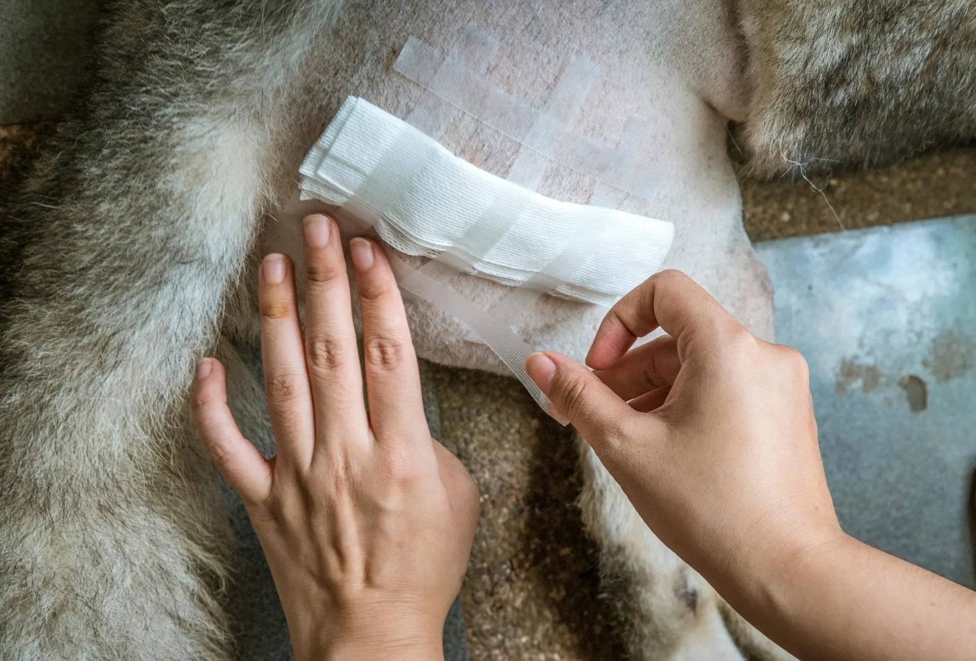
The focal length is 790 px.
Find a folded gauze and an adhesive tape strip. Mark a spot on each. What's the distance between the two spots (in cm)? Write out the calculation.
Folded gauze: at (476, 211), depth ≈ 31.5 cm
Adhesive tape strip: at (505, 111), depth ≈ 32.0 cm
Gap across the image ≈ 4.2 cm
Depth gap = 32.0 − 31.5 = 0.5 cm
Total distance = √(gap across the image² + depth gap²) = √(4.2² + 0.5²) = 4.2 cm
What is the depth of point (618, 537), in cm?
40.6
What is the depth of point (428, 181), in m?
0.311
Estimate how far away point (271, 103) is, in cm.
32.3
